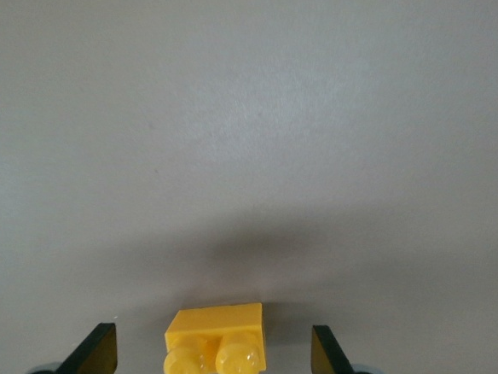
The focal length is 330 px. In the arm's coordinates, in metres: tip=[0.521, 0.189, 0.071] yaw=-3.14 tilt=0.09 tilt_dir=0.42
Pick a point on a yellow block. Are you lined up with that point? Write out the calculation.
Yellow block: pixel (210, 340)
Spot straight below the gripper: (231, 280)
Gap right in the picture ≈ -0.010 m
Gap up in the picture ≈ -0.027 m
Picture right, in the arm's axes = (cos(yaw), sin(yaw)) = (cos(-3.14), sin(-3.14)) = (-1.000, -0.002)
Picture up, in the arm's axes = (-sin(yaw), cos(yaw)) = (0.002, -1.000)
Move = gap right × picture right + gap up × picture up = -0.010 × (-1.000, -0.002) + (-0.027) × (0.002, -1.000) = (0.010, 0.027) m
Goal = tip + move = (0.521, 0.189) + (0.010, 0.027) = (0.531, 0.216) m
Distance to move = √(0.010² + 0.027²) = 0.029 m
Lined up (within 0.02 m)? 0.029 ≥ 0.02, so no
